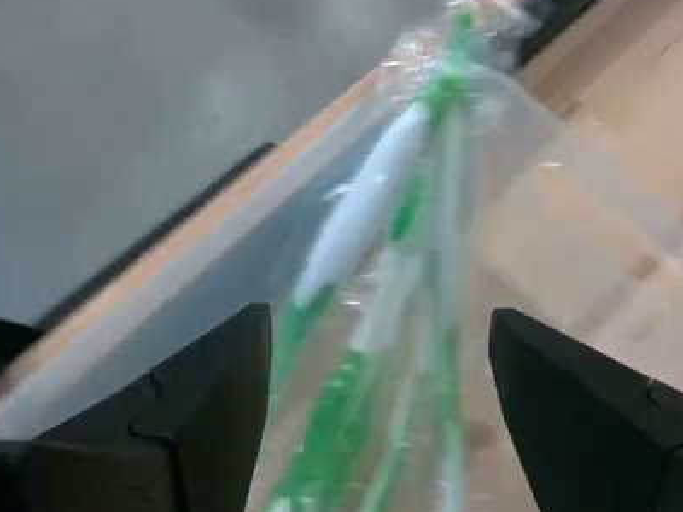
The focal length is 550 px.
depth at the point at column 145, row 301: 8 inches
lens-to-point at column 17, row 62 distance: 50 inches
the point at column 514, row 193-to-point at column 243, row 108 depth gap: 40 inches
nearest to cam (the point at column 29, row 16|the point at column 601, row 120): the point at column 601, row 120
range to the point at column 548, row 209: 9 inches
straight-line distance the point at column 243, row 108 to the point at column 514, row 193: 43 inches
